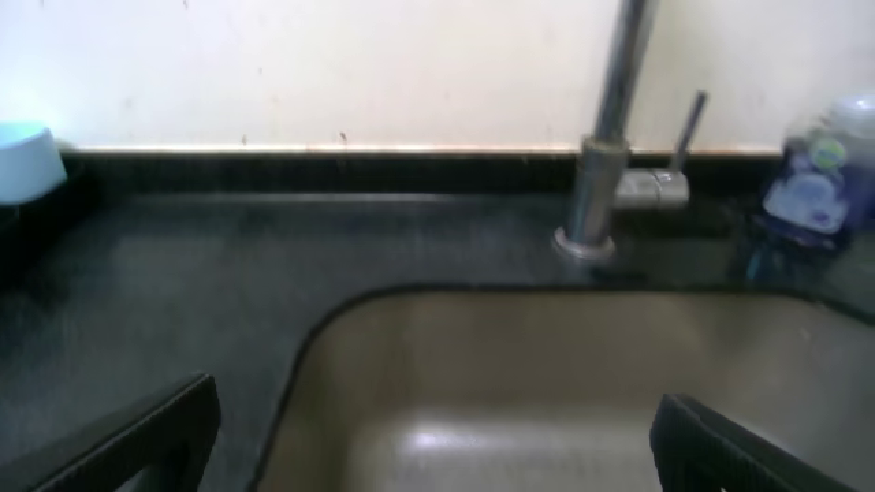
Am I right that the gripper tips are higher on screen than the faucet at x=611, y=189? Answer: No
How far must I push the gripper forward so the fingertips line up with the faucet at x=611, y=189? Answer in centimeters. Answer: 28.0
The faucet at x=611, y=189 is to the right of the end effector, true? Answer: Yes
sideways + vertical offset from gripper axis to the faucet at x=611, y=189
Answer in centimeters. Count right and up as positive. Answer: 13.9, -5.3
